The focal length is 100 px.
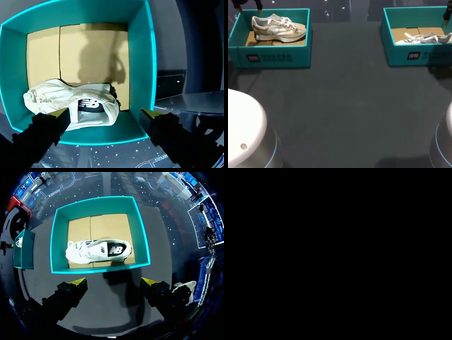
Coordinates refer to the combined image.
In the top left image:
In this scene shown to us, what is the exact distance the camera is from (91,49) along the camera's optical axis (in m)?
0.265

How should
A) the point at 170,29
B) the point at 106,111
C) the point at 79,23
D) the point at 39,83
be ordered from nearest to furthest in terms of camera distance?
the point at 106,111 < the point at 79,23 < the point at 39,83 < the point at 170,29

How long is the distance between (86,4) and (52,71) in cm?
21.8

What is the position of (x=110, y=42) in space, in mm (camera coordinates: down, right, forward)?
(-121, -5, 268)

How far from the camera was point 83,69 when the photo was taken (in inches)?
10.77

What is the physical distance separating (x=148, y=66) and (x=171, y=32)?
26.4cm

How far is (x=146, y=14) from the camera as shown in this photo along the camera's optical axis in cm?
14.5

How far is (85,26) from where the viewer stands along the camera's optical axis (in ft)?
0.812

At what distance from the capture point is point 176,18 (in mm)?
281

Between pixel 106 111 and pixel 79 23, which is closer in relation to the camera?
pixel 106 111

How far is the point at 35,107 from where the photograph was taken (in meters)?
0.186

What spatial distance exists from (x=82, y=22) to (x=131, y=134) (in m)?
0.327

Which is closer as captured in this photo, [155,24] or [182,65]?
[155,24]

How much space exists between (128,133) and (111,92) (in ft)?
0.435

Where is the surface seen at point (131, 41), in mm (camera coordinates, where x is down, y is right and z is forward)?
(-116, 55, 244)

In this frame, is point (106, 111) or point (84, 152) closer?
point (106, 111)

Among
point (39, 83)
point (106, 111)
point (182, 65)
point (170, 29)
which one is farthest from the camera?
point (182, 65)

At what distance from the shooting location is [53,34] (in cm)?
23.6

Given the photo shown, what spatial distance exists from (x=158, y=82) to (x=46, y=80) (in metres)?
0.380

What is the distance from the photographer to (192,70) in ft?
1.124

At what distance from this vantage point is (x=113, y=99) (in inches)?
8.84

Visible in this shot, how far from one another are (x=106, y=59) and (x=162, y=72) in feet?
0.679

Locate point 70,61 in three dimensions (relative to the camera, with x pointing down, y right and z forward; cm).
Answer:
(-6.3, -12.4, 26.4)
